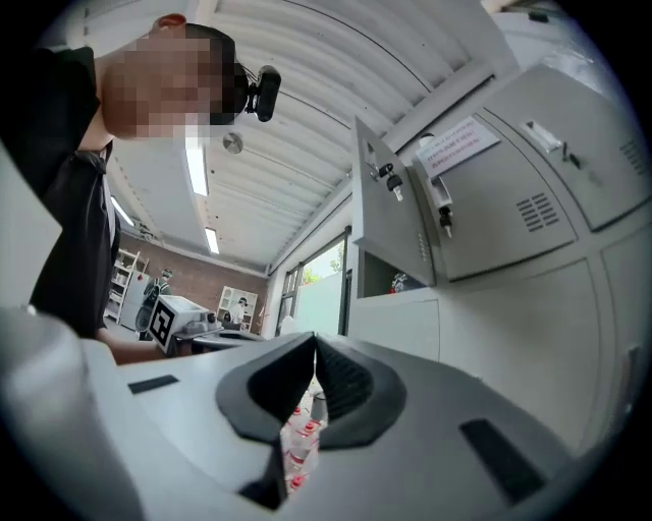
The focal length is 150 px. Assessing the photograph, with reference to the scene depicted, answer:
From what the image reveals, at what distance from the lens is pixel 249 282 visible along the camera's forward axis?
14.598ft

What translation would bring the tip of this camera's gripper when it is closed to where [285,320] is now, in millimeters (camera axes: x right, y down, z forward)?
(-359, 587, 1425)

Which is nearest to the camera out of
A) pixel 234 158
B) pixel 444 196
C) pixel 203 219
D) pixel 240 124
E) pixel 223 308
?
pixel 444 196

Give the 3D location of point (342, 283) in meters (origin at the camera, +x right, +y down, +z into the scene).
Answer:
(0.251, 0.282, 1.747)

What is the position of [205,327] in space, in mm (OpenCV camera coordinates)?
(-178, 106, 195)

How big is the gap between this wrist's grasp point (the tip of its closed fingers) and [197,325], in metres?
0.20

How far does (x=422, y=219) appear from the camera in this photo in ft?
1.11

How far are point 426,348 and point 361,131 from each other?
48.5 centimetres

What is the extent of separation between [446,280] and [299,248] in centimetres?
275.5

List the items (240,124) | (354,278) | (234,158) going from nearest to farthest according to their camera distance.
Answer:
(354,278)
(240,124)
(234,158)

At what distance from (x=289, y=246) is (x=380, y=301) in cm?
289.1

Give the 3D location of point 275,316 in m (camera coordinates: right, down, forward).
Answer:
(-1.132, 1.458, 3.653)

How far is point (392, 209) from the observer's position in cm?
23.9

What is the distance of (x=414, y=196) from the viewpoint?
0.36 meters

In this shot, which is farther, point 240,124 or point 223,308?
point 223,308

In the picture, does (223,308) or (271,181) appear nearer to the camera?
(271,181)

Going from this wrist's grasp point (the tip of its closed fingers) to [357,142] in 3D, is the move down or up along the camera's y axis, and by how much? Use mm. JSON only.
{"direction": "up", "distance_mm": 275}

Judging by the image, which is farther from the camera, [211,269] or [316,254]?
[211,269]

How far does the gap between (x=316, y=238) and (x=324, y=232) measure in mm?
227

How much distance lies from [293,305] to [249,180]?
2404mm

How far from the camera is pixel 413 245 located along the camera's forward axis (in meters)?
0.25

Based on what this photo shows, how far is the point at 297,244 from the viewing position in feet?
9.68

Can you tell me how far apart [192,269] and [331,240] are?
13.774ft

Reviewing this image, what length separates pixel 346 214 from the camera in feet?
6.12

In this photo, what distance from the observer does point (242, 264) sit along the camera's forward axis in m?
4.41

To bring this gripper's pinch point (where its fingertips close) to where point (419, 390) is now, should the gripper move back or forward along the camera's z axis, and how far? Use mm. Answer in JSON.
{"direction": "back", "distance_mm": 63}

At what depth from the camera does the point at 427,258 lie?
286 mm
